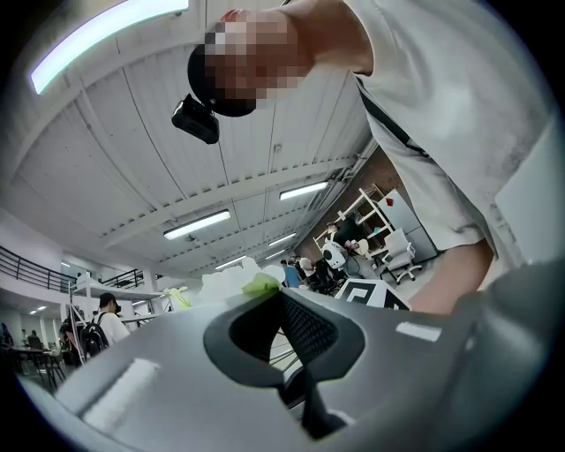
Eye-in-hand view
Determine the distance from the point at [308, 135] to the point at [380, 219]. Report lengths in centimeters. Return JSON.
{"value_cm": 290.6}
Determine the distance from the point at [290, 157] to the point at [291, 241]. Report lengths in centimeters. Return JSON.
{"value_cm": 378.0}
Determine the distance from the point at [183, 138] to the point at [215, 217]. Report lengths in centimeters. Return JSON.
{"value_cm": 128.1}
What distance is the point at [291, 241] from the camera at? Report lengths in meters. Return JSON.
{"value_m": 5.504}
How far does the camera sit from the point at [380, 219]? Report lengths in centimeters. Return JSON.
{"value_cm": 317.6}
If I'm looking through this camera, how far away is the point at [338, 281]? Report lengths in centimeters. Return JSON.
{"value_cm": 429.9}
